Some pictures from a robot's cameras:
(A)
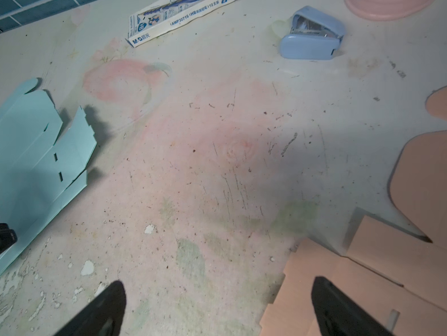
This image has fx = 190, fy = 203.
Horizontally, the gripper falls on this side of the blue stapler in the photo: left
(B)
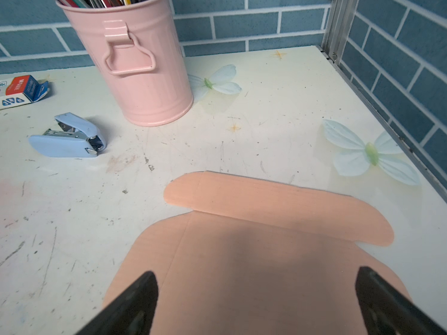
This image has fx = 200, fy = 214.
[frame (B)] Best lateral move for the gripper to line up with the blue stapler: left.
